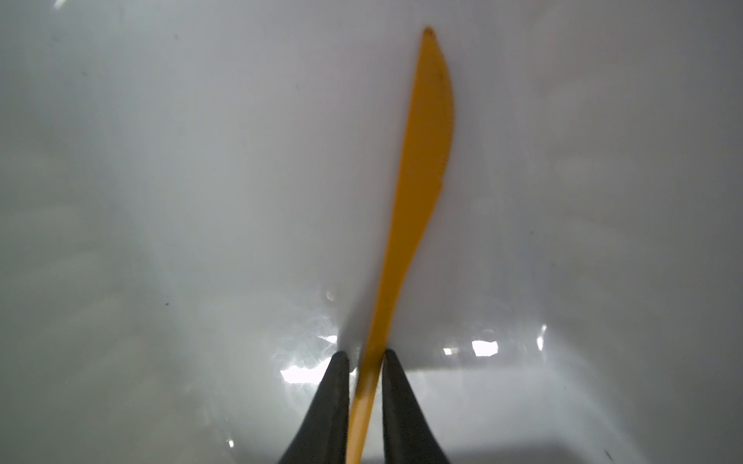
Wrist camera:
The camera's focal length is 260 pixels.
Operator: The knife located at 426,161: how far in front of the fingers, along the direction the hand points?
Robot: 1.5cm
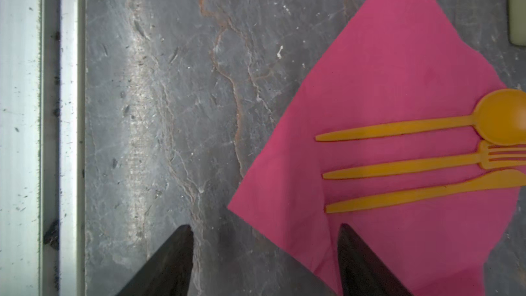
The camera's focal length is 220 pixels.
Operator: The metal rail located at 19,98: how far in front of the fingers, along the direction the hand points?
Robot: 5.0cm
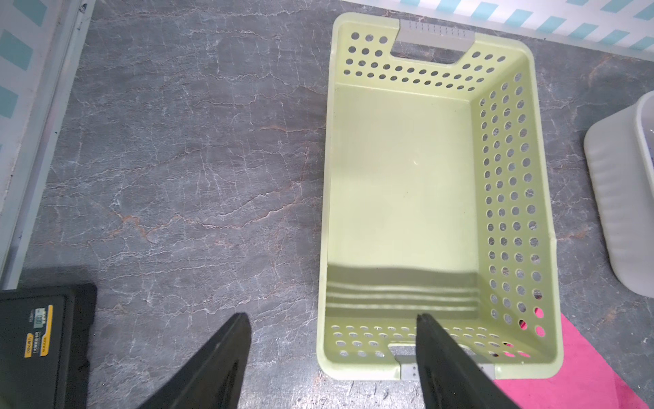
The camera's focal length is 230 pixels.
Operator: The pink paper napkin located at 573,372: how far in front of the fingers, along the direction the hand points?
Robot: 9.2cm
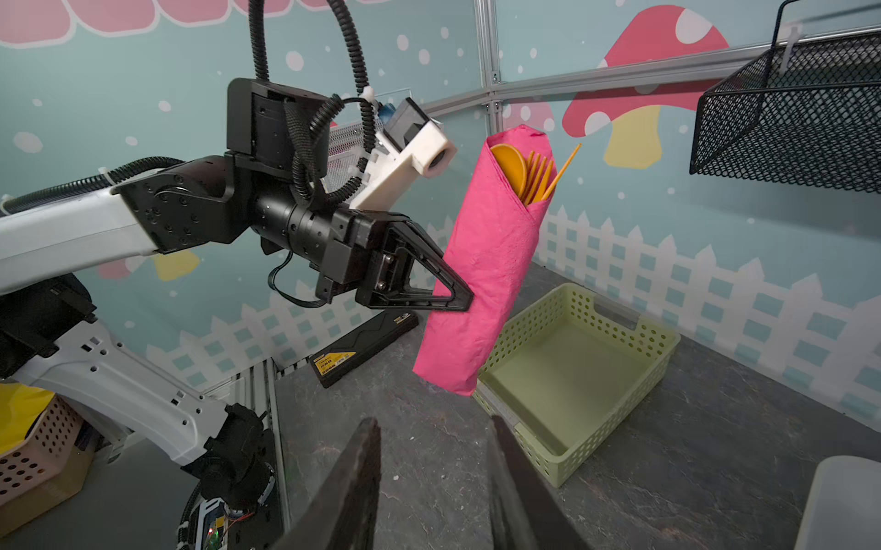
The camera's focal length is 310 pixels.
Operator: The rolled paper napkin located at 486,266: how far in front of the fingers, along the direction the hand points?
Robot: 13.3cm
